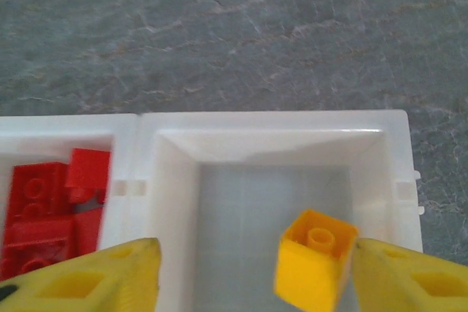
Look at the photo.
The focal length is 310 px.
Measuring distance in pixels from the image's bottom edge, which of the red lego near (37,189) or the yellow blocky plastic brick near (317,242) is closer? The yellow blocky plastic brick
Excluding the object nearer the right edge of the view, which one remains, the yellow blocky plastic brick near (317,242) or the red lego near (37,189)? The red lego
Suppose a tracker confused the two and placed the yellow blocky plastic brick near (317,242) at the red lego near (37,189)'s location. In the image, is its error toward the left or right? Left
